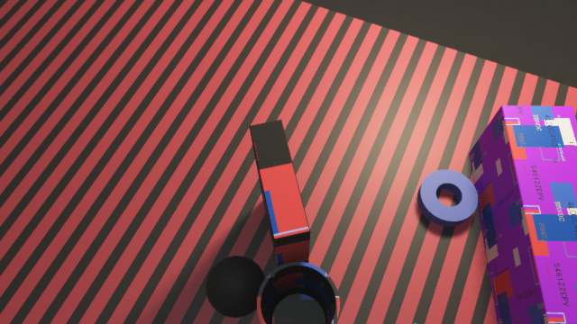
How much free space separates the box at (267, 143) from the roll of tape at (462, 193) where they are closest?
Approx. 16.0 cm.
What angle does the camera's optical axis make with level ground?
Approx. 63°.
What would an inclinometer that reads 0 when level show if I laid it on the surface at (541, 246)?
Approx. 0°.
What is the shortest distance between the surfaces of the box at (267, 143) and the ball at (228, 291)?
Approx. 1.6 cm.
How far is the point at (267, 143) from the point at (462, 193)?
Approx. 28.5 cm.
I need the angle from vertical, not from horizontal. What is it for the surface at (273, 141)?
Approx. 90°.
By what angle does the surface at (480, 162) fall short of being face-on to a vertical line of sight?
Approx. 90°.
